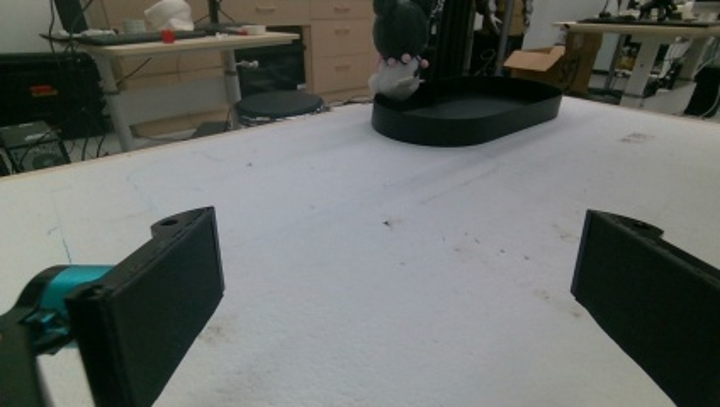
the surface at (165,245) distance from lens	7 centimeters
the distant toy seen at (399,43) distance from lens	40 centimeters
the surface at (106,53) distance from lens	116 centimeters
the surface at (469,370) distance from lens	15 centimeters
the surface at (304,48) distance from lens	263 centimeters
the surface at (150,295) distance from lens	6 centimeters
